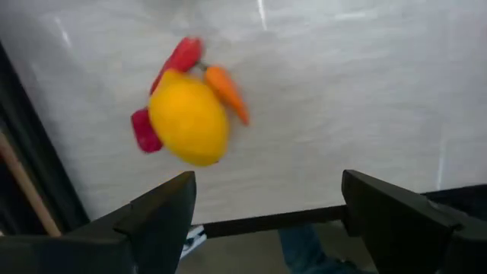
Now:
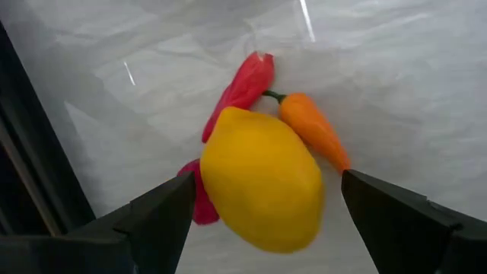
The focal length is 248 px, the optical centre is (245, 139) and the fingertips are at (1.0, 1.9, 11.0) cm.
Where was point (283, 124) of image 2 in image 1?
[206, 86]
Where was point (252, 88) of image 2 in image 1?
[185, 60]
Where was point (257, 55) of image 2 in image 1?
[190, 38]
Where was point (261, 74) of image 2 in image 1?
[192, 51]
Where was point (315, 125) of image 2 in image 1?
[227, 88]
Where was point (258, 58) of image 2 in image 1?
[190, 41]
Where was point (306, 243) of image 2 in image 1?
[216, 159]
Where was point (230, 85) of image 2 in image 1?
[170, 57]
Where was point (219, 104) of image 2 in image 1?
[162, 69]
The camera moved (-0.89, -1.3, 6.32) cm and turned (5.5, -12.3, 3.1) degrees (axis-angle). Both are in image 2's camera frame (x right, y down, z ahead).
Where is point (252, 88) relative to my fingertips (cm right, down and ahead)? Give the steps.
Match in image 1: (185, 60)
Lens distortion: small, but the shift is too small to rely on once the turn is undone
Estimated depth ≈ 11.5 cm
Right of the camera = (x − centre x) × depth / focal length = (252 − 245) × 11.5 / 248 = 0.3 cm
Down from the camera = (y − centre y) × depth / focal length = (88 − 139) × 11.5 / 248 = -2.4 cm
Offset = (right, down, depth) − fingertips = (0.3, -2.4, 11.5) − (1.0, 1.9, 11.0) = (-0.7, -4.3, 0.5) cm
Between the fingers? no
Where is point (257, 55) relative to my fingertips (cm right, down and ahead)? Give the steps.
Match in image 1: (190, 38)
Lens distortion: small
With the camera's turn undone = (190, 38) rotated by (-5.5, 12.3, -3.1) degrees = (241, 69)
Disparity in x = 241 − 257 = -16 px
Pixels from centre = 241 − 245 = -4 px
Depth = (focal length × move right − pixels from centre × move ahead) / disparity = (248 × (-0.89) − (-4) × 6.32) / (-16) = (-220.72 − (-25.28)) / (-16) = -195.44 / (-16) = 12.2 cm
Right of the camera = (x − centre x) × depth / focal length = (257 − 245) × 12.2 / 248 = 0.6 cm
Down from the camera = (y − centre y) × depth / focal length = (55 − 139) × 12.2 / 248 = -4.1 cm
Offset = (right, down, depth) − fingertips = (0.6, -4.1, 12.2) − (1.0, 1.9, 11.0) = (-0.4, -6.0, 1.2) cm
Between the fingers? no
